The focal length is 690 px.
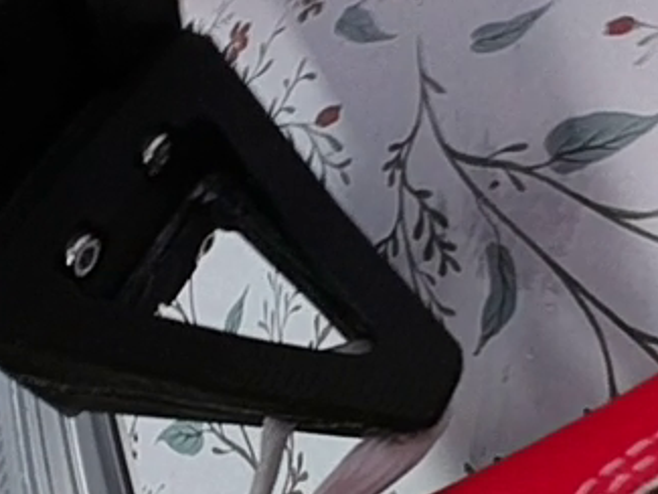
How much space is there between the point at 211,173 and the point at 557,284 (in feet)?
0.260

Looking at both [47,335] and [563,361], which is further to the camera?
[563,361]

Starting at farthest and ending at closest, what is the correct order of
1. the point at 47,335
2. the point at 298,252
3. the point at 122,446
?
the point at 122,446 → the point at 298,252 → the point at 47,335

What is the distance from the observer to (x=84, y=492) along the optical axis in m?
0.296

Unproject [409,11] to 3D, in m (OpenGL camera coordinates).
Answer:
(0.024, 0.074, -0.208)

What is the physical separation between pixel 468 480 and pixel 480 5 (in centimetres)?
14.2

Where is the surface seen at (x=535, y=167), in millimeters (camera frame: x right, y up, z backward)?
(49, 20, -161)

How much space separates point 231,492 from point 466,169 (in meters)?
0.128

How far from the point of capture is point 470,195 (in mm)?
173

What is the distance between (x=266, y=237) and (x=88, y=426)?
225 millimetres

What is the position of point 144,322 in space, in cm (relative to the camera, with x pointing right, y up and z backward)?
(-2.8, -1.1, -10.1)

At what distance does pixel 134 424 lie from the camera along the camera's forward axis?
0.892ft

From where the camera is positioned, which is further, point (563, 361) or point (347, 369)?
point (563, 361)

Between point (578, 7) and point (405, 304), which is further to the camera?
point (578, 7)

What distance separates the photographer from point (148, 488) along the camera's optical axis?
0.254m

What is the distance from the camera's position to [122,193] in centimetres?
11.1

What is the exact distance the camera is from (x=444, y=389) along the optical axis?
4.30 inches

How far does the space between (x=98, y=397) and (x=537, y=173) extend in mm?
110

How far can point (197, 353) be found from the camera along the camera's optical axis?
10.2 centimetres

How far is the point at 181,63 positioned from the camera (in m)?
0.116

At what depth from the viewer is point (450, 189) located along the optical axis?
178 millimetres

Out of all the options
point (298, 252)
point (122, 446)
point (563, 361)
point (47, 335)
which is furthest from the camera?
point (122, 446)
